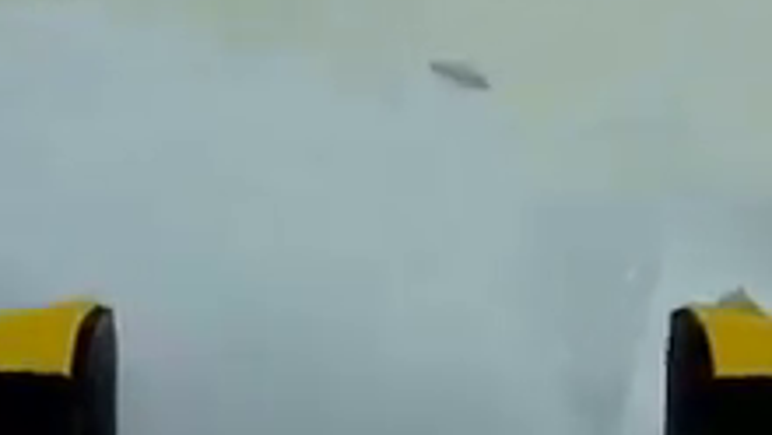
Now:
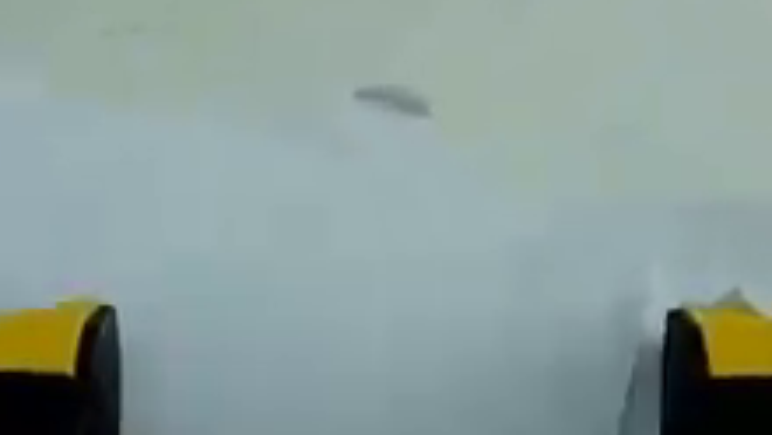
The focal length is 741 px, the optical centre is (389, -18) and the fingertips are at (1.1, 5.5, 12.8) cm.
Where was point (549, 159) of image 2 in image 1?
[573, 149]
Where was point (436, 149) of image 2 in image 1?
[476, 128]
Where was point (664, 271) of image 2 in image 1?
[664, 263]
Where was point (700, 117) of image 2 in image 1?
[705, 129]
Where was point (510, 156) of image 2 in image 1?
[539, 141]
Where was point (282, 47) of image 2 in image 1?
[339, 17]
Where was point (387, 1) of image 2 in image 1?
out of view
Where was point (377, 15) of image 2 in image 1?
out of view
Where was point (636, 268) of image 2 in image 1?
[641, 257]
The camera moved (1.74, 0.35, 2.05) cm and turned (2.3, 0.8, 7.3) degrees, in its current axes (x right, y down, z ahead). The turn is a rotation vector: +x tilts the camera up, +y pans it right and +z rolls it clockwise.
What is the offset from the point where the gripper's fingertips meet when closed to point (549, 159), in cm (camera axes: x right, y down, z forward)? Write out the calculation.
Match in image 1: (573, 149)
Lens distortion: too large to triangulate
Depth by eye ≈ 17.3 cm
Right of the camera ≈ 3.9 cm
Down from the camera ≈ 4.3 cm
From the fingertips = (right, down, depth) − fingertips = (3.9, 4.3, 17.3) − (1.1, 5.5, 12.8) = (2.8, -1.2, 4.5) cm
Between the fingers? no
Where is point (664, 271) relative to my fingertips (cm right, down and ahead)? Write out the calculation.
Match in image 1: (664, 263)
Lens distortion: too large to triangulate
Depth by eye ≈ 13.6 cm
Right of the camera ≈ 5.6 cm
Down from the camera ≈ 5.9 cm
From the fingertips = (right, down, depth) − fingertips = (5.6, 5.9, 13.6) − (1.1, 5.5, 12.8) = (4.5, 0.4, 0.8) cm
Between the fingers? maybe
